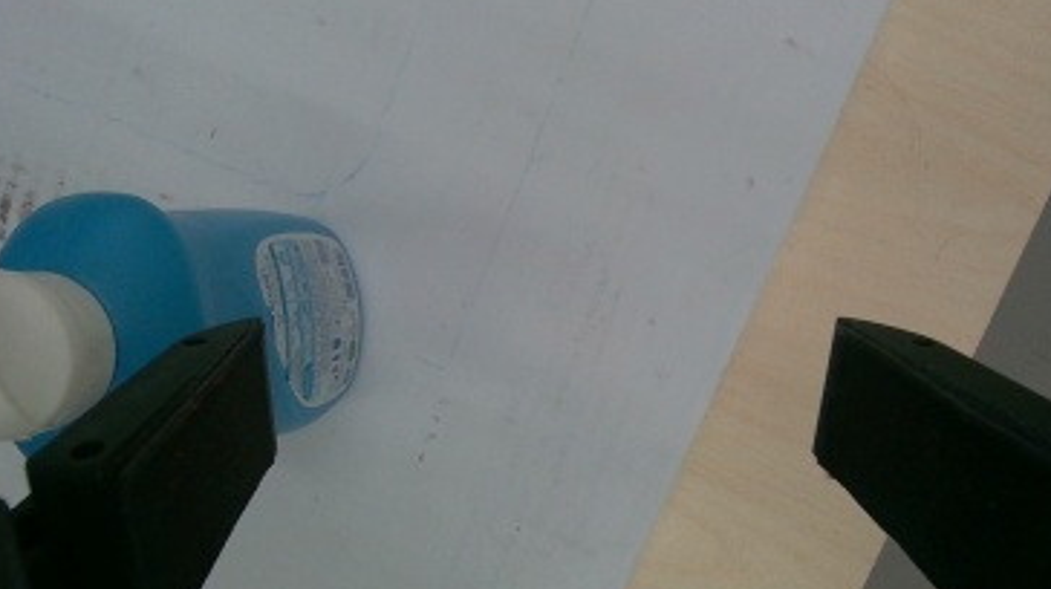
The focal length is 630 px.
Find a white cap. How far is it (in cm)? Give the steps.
Location: (1, 333)
Endpoints: (4, 272), (4, 437)
Apparent size = 437 - 272 = 165 px
Real size: about 3.7 cm
Distance from the camera = focal length * real size / apparent size = 630 * 3.7 / 165 = 14.1 cm
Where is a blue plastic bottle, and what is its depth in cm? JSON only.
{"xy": [180, 272], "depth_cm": 17.1}
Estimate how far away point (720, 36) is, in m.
0.29
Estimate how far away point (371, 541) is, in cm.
31.2
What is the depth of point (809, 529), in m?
0.31
